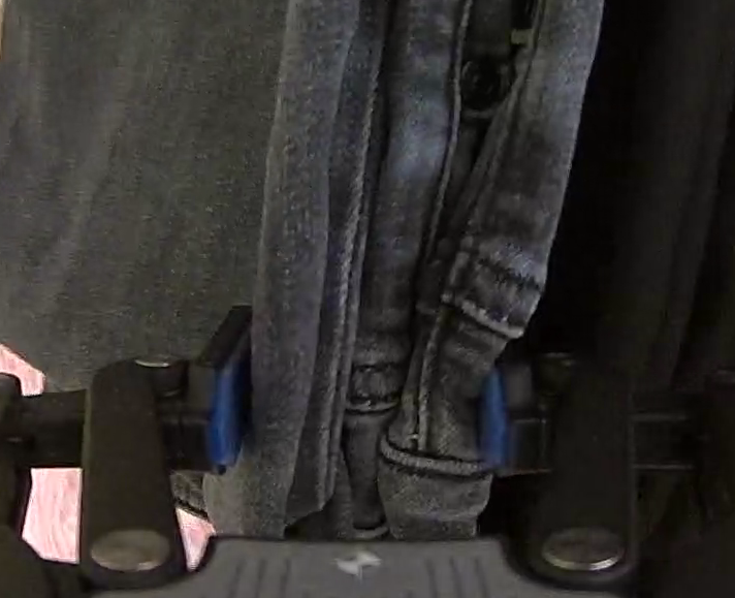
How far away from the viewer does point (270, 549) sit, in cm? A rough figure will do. 7
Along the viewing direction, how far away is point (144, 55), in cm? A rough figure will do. 19
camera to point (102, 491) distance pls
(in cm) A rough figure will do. 8
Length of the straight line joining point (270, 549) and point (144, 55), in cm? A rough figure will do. 16
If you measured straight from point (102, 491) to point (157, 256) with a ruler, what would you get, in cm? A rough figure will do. 11
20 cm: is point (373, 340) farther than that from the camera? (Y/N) N
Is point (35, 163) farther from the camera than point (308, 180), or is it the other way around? point (35, 163)
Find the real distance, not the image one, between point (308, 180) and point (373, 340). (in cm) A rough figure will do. 3
